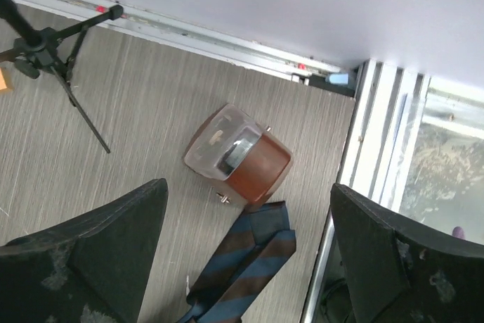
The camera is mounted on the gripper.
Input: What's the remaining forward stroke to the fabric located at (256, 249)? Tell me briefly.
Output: The approach-axis offset between the TCP and the fabric located at (256, 249) is 6.7 centimetres.
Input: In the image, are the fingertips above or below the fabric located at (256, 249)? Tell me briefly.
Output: In the image, the fingertips are above the fabric located at (256, 249).
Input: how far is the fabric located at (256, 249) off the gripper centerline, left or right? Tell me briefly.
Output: Measured left/right from the fingertips, the fabric located at (256, 249) sits 0.7 centimetres to the right.
